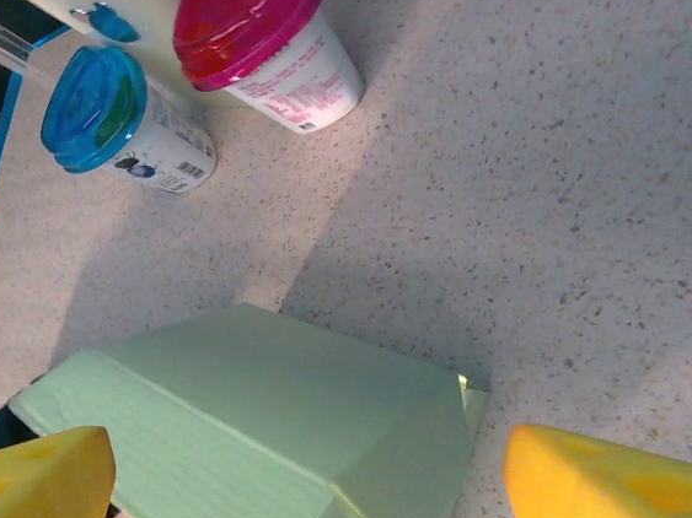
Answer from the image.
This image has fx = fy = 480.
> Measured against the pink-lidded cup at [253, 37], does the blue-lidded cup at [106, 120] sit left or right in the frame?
left
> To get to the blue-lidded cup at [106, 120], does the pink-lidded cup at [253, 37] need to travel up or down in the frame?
down
